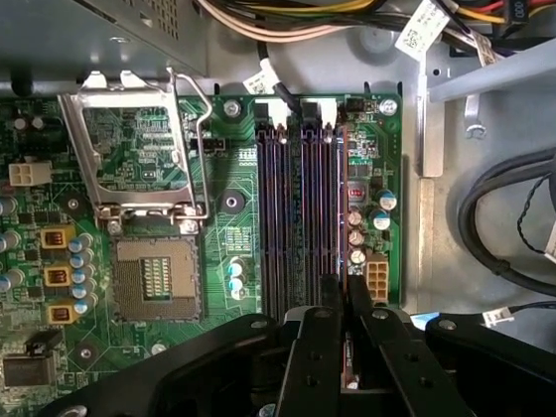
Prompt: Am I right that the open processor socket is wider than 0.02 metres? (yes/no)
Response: yes

